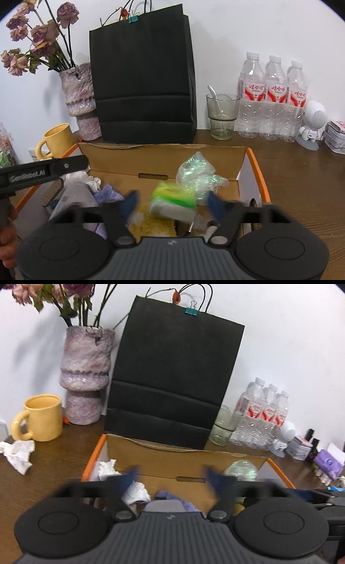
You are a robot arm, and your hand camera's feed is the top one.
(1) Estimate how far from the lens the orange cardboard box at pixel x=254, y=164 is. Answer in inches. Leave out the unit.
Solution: 7.6
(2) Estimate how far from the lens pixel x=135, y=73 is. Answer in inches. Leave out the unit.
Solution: 12.6
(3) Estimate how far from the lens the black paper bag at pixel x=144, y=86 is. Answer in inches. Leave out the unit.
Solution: 13.0
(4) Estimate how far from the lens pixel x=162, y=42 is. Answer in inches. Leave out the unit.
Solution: 10.4
